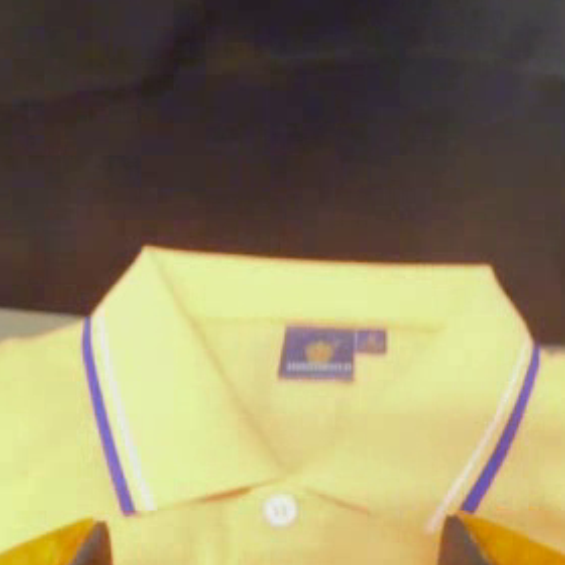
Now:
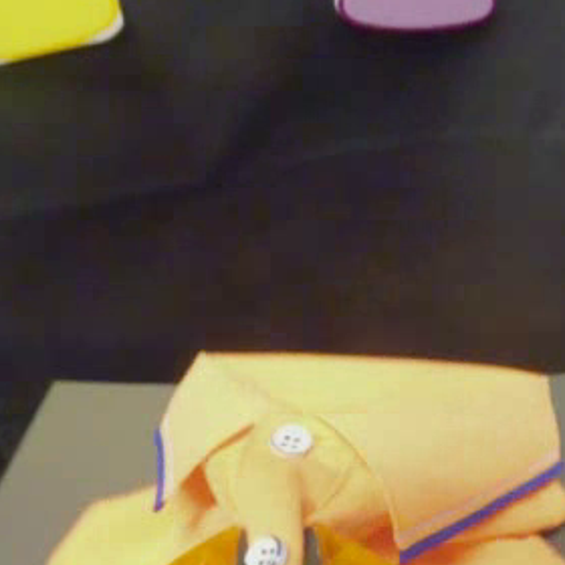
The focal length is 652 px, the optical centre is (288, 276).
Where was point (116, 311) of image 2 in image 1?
[36, 221]
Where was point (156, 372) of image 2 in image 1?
[57, 293]
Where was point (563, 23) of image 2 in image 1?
out of view
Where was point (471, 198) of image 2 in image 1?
[433, 129]
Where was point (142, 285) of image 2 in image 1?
[62, 199]
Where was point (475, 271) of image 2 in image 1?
[430, 210]
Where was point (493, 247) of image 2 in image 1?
[453, 185]
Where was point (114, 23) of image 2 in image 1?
out of view
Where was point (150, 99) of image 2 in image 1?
out of view
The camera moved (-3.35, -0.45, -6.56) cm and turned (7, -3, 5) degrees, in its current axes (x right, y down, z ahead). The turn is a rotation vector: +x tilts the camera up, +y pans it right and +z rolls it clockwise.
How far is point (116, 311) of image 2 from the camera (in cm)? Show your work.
Same point in image 1: (36, 221)
Lens distortion: too large to triangulate
Depth by eye ≈ 68.4 cm
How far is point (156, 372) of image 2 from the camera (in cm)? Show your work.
Same point in image 1: (57, 293)
Lens distortion: too large to triangulate
Depth by eye ≈ 73.4 cm
